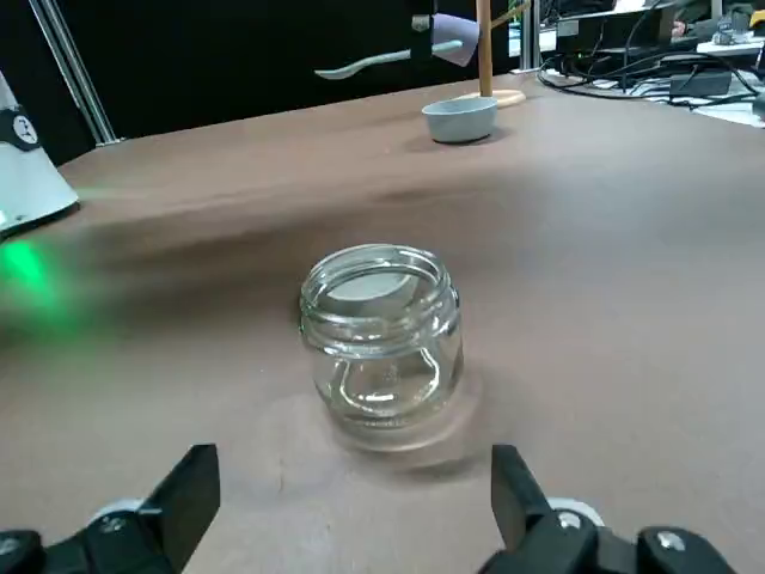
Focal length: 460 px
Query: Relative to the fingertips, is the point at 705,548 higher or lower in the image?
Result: lower
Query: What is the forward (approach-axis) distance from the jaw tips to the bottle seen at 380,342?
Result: 82 millimeters
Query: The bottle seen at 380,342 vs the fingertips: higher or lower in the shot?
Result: higher
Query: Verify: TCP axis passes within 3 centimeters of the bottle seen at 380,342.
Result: yes
